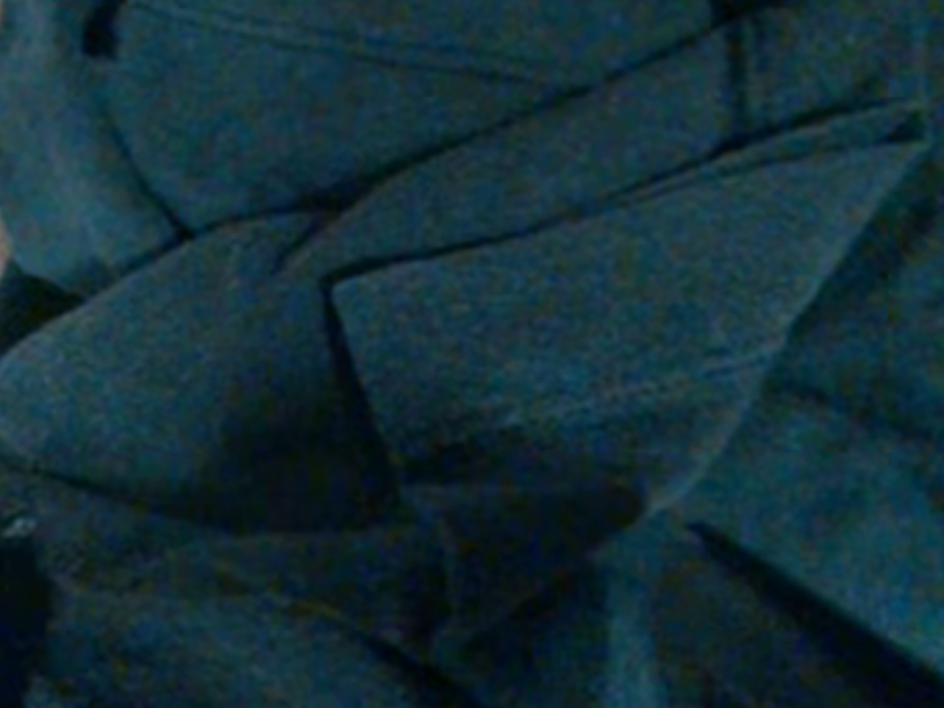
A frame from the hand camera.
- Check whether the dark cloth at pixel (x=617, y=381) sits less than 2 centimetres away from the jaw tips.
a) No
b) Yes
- a
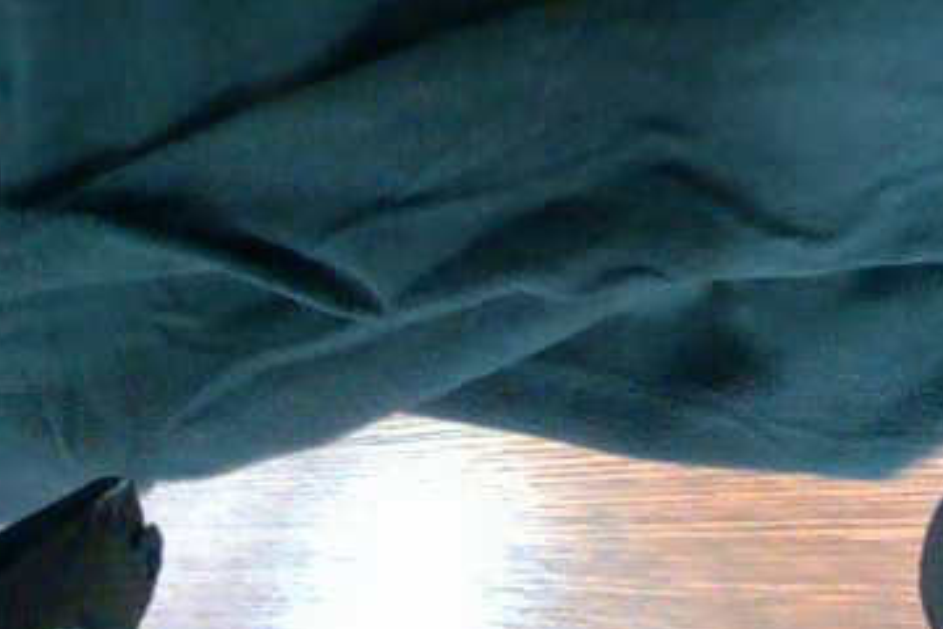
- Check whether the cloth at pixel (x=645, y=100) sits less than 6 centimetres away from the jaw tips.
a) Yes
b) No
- b
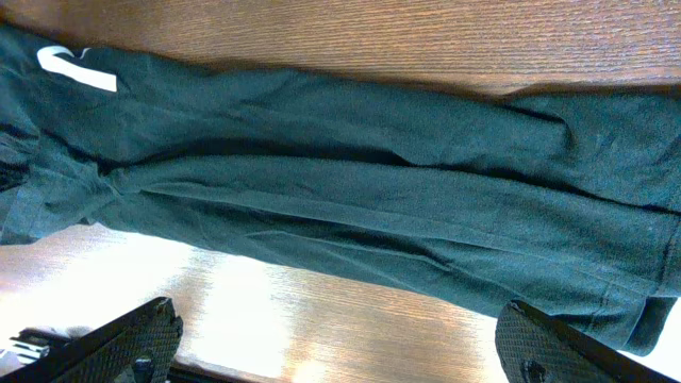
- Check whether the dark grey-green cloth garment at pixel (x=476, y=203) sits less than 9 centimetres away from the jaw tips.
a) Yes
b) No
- b
